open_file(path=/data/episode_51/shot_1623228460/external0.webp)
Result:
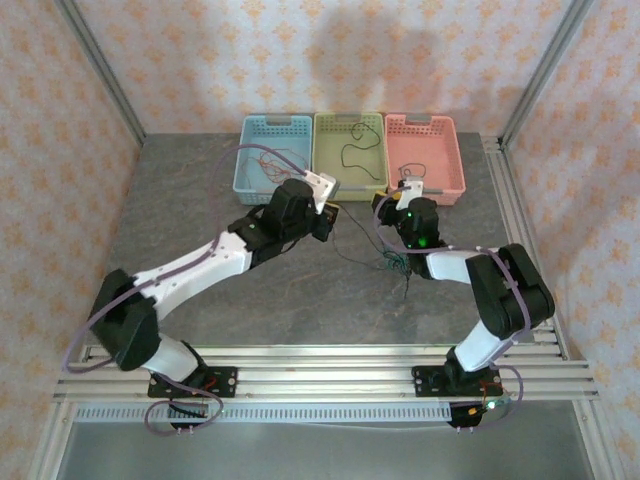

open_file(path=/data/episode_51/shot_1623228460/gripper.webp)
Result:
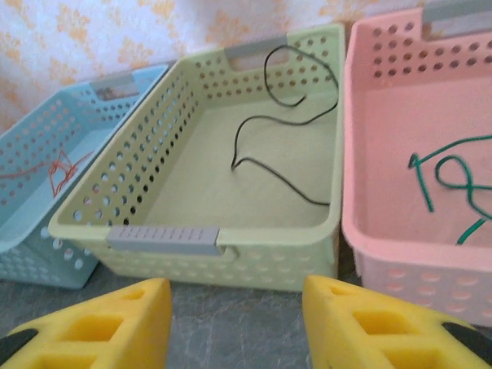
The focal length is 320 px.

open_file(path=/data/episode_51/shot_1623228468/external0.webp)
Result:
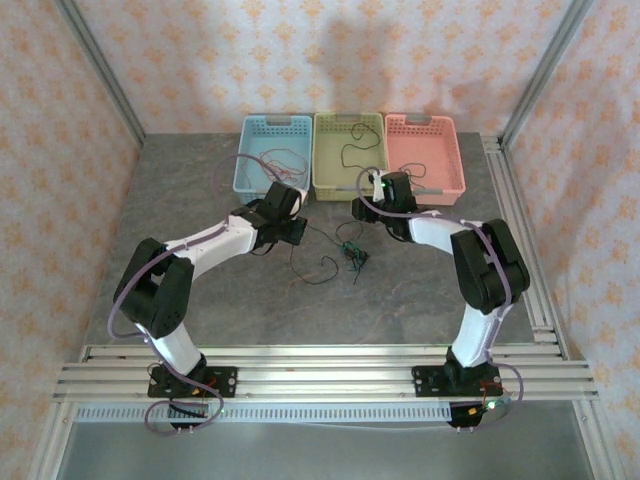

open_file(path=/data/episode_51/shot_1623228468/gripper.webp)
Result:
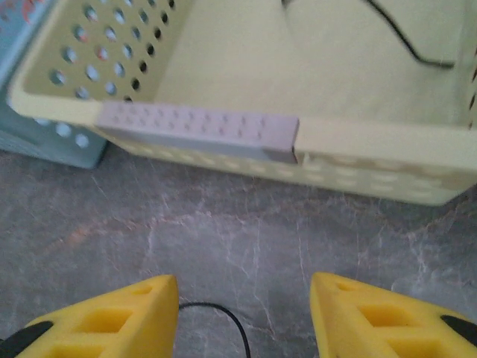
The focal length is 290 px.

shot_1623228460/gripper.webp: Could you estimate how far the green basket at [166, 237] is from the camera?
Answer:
18.7 cm
